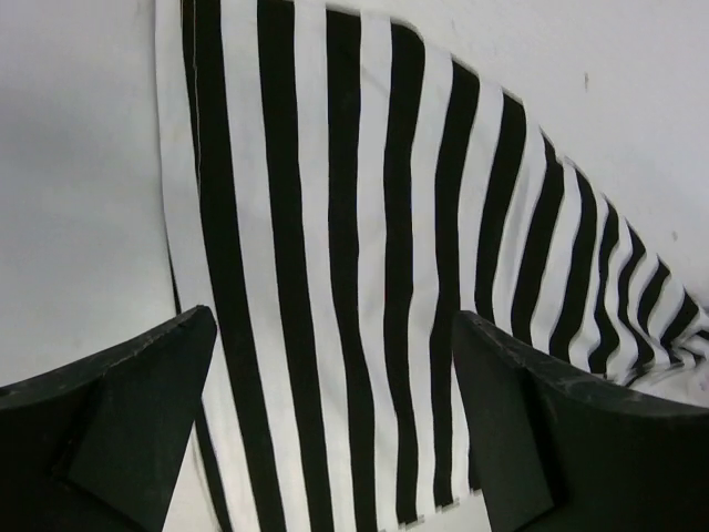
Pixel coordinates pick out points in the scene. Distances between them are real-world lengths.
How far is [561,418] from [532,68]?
0.295 metres

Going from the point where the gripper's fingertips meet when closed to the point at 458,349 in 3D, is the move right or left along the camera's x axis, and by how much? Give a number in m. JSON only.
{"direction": "right", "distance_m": 0.042}

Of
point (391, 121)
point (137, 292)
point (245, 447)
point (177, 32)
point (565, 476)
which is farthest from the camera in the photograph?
point (245, 447)

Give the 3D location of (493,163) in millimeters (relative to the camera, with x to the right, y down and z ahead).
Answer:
(105, -76, 310)

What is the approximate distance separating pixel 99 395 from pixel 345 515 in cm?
33.1

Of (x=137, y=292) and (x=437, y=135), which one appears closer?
(x=137, y=292)

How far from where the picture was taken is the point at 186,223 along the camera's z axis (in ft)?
0.785

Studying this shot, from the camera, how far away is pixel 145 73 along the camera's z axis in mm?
211

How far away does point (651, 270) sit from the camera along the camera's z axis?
0.427m

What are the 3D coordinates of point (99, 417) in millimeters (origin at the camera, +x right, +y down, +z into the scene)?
(-48, 29, 84)

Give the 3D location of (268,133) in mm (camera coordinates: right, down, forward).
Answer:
(-43, -76, 242)

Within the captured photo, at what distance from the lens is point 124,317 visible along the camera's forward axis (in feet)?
0.791

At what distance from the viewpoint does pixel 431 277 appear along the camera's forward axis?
1.044ft

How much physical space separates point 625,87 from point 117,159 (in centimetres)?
36.8

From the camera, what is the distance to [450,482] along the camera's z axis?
40.0 centimetres

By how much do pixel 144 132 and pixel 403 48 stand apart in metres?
0.155

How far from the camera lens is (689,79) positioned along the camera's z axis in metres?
0.367

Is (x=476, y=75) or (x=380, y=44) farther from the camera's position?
(x=476, y=75)

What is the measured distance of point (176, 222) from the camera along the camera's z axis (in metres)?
0.237

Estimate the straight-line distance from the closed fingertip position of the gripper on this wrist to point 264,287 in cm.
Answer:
12.8

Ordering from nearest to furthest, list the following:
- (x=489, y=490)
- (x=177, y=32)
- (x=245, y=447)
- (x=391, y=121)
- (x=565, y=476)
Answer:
(x=565, y=476)
(x=489, y=490)
(x=177, y=32)
(x=391, y=121)
(x=245, y=447)

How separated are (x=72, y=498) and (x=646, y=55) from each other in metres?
0.441

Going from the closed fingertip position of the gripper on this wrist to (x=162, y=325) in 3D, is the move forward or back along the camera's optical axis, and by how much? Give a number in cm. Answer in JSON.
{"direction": "back", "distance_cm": 2.5}

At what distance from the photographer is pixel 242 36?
22.2 cm

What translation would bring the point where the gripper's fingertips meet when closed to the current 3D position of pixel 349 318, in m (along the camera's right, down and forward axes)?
(0.008, 0.017, 0.151)

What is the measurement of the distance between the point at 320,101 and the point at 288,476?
261mm
